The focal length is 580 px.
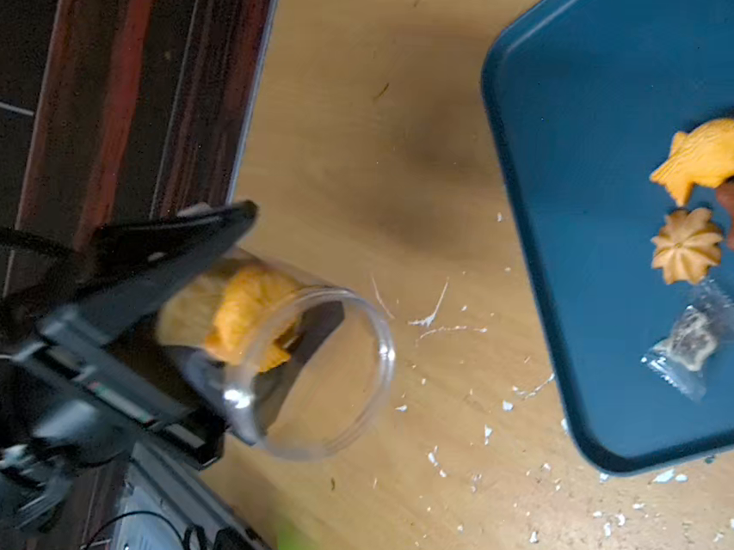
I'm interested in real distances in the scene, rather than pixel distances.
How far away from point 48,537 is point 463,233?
0.638 meters

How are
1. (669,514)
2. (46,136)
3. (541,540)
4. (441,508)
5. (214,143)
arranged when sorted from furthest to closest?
1. (214,143)
2. (46,136)
3. (441,508)
4. (541,540)
5. (669,514)

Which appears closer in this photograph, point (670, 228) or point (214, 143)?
point (670, 228)

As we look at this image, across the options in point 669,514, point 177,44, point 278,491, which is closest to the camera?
point 669,514

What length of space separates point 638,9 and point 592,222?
5.17 inches

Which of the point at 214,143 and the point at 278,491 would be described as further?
the point at 214,143

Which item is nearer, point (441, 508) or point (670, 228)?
point (670, 228)

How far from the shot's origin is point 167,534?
0.719 meters

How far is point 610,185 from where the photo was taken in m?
0.354

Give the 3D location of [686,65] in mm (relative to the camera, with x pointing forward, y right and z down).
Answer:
(324, 195, -122)

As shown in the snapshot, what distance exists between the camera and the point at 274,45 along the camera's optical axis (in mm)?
663

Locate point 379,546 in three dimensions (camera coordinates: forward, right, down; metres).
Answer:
(0.481, 0.013, 0.211)

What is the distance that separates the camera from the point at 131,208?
72.5 cm

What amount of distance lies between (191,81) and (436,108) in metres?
0.351

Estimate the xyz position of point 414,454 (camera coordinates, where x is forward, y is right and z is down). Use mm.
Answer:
(462, 41, 134)

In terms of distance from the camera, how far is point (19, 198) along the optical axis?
0.667 metres

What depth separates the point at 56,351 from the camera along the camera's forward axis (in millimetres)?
269

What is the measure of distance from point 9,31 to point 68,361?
0.468m

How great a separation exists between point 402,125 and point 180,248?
28.4 centimetres

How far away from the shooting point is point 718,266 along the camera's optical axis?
0.967 feet

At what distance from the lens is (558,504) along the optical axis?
0.361m

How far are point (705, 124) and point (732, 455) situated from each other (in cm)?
18.4

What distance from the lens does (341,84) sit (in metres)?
0.576
